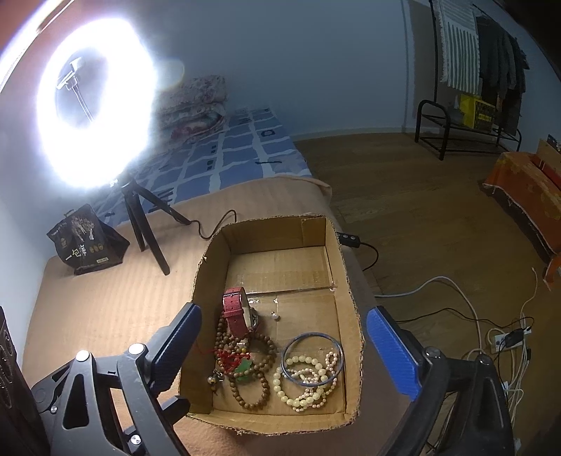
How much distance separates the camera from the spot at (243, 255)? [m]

Estimated at 0.347 m.

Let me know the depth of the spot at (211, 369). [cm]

It's 22.1 cm away.

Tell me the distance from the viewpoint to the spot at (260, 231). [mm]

Its depth is about 323 mm.

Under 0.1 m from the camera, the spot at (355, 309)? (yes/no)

No.

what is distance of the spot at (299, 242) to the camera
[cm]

33.4 cm.

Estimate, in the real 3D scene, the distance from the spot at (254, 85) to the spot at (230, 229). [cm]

Estimated: 135.5 cm.

